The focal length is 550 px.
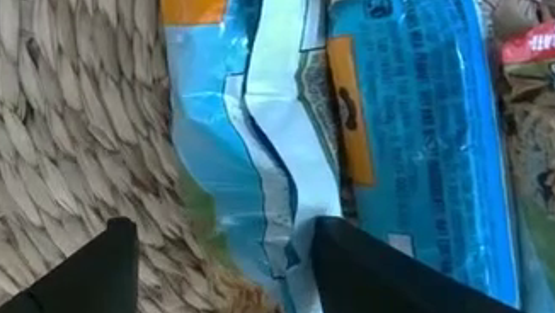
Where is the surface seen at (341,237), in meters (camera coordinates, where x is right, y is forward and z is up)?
(0.011, 0.100, -0.014)

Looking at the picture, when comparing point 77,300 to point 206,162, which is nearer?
point 77,300

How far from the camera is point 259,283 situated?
10.8 cm

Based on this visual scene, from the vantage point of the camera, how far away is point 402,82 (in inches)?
4.24

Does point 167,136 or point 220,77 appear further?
point 167,136

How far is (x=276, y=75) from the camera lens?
0.332 ft

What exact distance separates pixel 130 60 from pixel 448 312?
7.8 centimetres

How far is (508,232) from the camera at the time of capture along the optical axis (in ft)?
0.375

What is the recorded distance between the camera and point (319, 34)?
0.351ft

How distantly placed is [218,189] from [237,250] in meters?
0.013

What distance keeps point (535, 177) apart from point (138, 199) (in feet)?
0.262

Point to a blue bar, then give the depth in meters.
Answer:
(240, 89), 0.098 meters

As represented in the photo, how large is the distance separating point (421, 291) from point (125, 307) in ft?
0.145

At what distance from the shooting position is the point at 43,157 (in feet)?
0.377

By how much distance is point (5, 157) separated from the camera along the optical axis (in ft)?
0.369

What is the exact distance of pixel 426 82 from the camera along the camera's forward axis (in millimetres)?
108

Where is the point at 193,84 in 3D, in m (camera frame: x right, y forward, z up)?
(-0.015, 0.096, 0.013)

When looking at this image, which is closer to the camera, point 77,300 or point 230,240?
point 77,300
